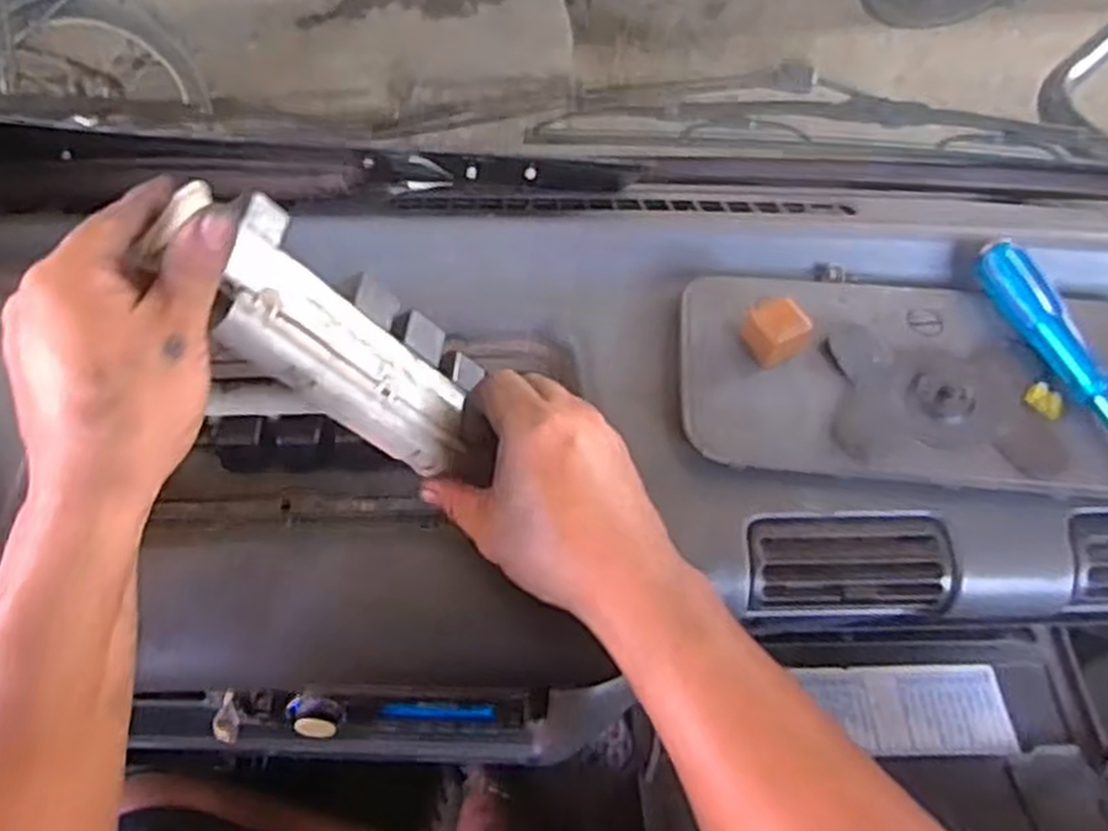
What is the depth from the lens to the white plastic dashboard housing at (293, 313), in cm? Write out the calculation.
Edge pixels: (160, 213), (493, 469)
Actual span parallel to the image plane ≈ 21.9 cm
Span in pixels = √((493 - 160)² + (469 - 213)²) = 420 px
Focal length ≈ 920 px
Depth = focal length × actual span / span in pixels = 920 × 21.9 / 420 = 48.0 cm
